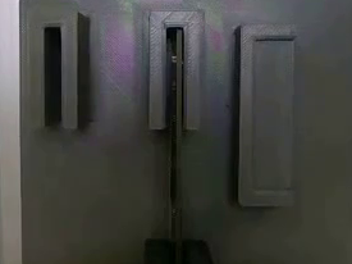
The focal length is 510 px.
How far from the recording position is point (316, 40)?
0.558 ft

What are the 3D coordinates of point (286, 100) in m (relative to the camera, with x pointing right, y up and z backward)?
(0.035, 0.010, -0.165)

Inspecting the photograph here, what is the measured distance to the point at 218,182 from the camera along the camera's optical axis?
0.572 feet

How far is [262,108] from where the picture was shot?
16.5 cm

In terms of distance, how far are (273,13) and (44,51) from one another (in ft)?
0.25

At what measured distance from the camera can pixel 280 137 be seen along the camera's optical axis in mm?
166

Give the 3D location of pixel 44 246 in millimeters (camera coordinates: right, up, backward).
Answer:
(-46, -40, -175)

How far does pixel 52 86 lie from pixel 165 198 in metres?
0.06

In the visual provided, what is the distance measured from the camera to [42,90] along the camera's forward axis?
14.8cm

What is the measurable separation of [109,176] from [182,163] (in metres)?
0.03

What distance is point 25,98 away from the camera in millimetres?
170

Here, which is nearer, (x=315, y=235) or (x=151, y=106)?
(x=151, y=106)

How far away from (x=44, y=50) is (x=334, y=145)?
10.1cm

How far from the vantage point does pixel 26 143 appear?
0.17 meters

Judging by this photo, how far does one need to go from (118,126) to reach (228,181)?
0.04 meters

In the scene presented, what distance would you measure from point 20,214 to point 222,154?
75mm

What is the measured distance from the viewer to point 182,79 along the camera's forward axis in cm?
15.1

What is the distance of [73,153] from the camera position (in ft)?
0.56

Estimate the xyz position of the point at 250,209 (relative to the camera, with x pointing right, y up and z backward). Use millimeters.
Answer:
(25, -26, -176)
